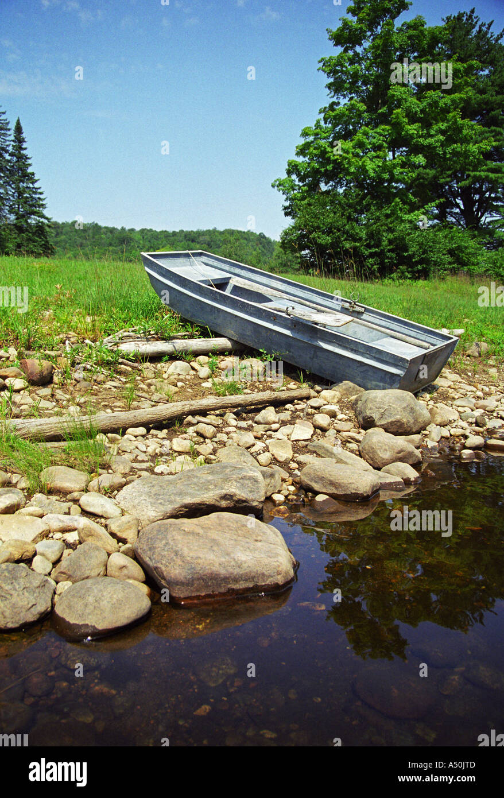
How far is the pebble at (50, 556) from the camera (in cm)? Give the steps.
Endpoints: (53, 539), (38, 572)
Actual size: about 22.3 cm
Size in pixels = sqrt((53 - 38)^2 + (572 - 539)^2) = 36 px
Focal length: about 490 px
Distance = focal length * actual size / size in pixels = 490 * 22.3 / 36 = 303.5 cm
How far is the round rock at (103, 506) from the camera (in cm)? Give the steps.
Endpoints: (79, 499), (122, 512)
Actual size: about 30.9 cm
Size in pixels = sqrt((122 - 79)^2 + (512 - 499)^2) = 45 px
Distance = focal length * actual size / size in pixels = 490 * 30.9 / 45 = 336.5 cm
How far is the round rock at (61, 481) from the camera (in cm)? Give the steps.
Endpoints: (40, 479), (89, 479)
Actual size: about 36.5 cm
Size in pixels = 89 - 40 = 49 px
Distance = focal length * actual size / size in pixels = 490 * 36.5 / 49 = 365.0 cm
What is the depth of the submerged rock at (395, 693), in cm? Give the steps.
Endpoints: (354, 680), (433, 705)
Actual size: about 38.7 cm
Size in pixels = sqrt((433 - 354)^2 + (705 - 680)^2) = 83 px
Distance = focal length * actual size / size in pixels = 490 * 38.7 / 83 = 228.5 cm
